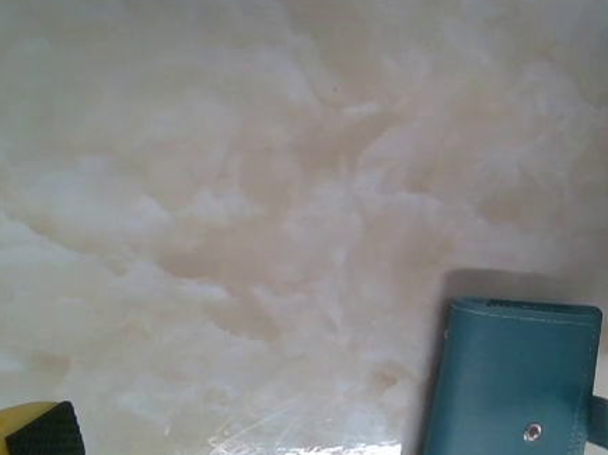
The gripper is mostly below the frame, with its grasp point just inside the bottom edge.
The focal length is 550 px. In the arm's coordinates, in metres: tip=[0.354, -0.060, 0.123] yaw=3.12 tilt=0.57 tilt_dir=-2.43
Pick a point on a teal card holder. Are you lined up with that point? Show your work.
Teal card holder: at (505, 441)
Where the gripper would land: (213, 306)
Offset right in the picture: about 0.116 m
Offset up in the picture: about -0.064 m
Picture right, in the arm's axes = (cos(yaw), sin(yaw)) = (cos(3.12), sin(3.12)) = (-1.000, 0.022)
Picture up, in the arm's axes = (-sin(yaw), cos(yaw)) = (-0.022, -1.000)
Move = offset right * picture right + offset up * picture up = 0.116 * (-1.000, 0.022) + (-0.064) * (-0.022, -1.000) = (-0.115, 0.067) m
Goal = tip + move = (0.354, -0.060) + (-0.115, 0.067) = (0.239, 0.007) m
Distance to move = sqrt((-0.115)^2 + 0.067^2) = 0.133 m
Lined up (within 0.02 m)? 0.133 >= 0.02, so no
